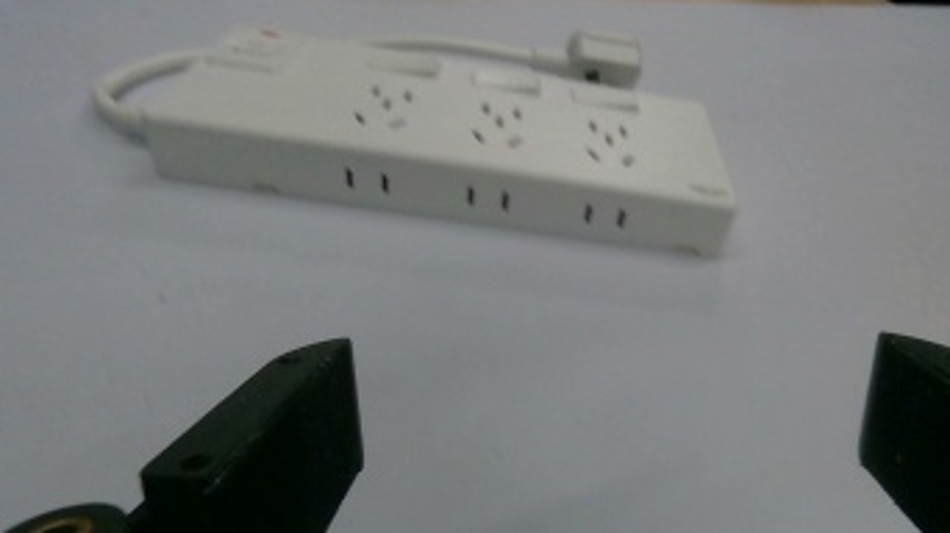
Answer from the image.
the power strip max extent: 25 cm
